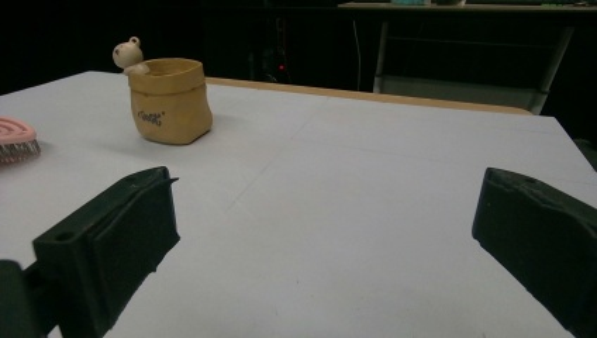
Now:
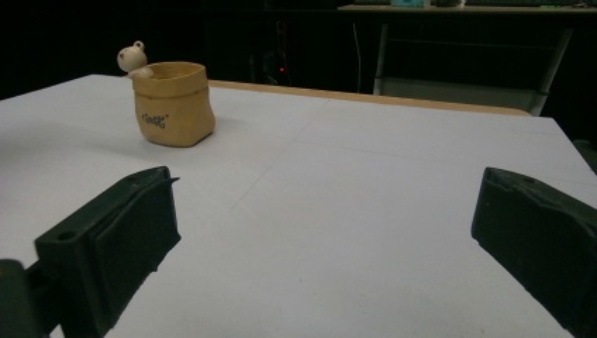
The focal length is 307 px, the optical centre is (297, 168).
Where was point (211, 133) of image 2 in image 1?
[209, 130]
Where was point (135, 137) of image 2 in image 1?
[131, 134]
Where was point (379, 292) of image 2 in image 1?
[377, 294]
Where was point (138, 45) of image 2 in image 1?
[134, 41]
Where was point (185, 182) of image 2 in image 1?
[182, 181]
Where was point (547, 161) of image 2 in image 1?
[548, 160]
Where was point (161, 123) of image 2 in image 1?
[157, 120]
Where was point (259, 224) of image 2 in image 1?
[256, 224]
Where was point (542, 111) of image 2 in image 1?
[543, 110]
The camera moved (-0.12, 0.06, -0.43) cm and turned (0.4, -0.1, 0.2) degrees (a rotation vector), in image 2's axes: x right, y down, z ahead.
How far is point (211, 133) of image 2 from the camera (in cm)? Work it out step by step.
In image 1: (209, 130)
Lens distortion: small
Corrected for the turn = (209, 130) rotated by (-0.4, 0.1, -0.2) degrees = (210, 132)
Shift in x = 210 - 211 = -1 px, too small to triangulate
Estimated depth ≈ 37.0 cm
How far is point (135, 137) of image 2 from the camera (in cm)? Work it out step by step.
In image 1: (131, 134)
Lens distortion: small
Corrected for the turn = (131, 134) rotated by (-0.4, 0.1, -0.2) degrees = (132, 137)
Shift in x = 132 - 135 = -3 px, too small to triangulate
Estimated depth ≈ 36.4 cm
